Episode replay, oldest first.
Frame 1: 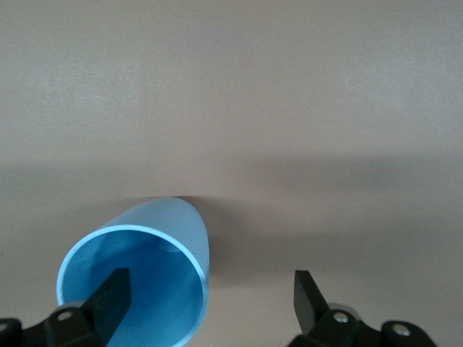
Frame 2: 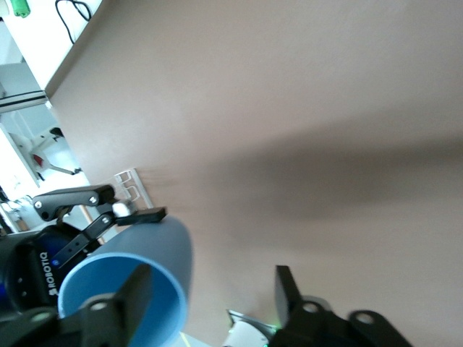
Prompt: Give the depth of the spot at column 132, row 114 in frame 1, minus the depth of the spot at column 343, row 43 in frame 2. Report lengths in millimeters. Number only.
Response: -138

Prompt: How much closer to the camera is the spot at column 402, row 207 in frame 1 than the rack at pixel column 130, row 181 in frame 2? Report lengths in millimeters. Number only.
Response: 657

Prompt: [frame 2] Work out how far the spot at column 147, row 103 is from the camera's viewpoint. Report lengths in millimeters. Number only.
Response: 688

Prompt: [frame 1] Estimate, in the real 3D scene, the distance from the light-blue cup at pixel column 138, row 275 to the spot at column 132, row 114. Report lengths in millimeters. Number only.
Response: 128

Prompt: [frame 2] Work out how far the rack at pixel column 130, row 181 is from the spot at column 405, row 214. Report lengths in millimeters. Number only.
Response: 763

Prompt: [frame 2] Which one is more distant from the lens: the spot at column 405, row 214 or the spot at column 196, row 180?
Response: spot at column 196, row 180

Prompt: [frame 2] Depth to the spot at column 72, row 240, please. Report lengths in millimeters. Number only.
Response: 267

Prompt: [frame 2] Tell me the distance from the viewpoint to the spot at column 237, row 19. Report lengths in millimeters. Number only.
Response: 445

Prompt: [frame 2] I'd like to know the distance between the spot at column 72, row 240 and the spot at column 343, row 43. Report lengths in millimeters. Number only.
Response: 396

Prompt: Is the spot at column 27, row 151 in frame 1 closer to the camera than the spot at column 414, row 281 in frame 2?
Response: yes

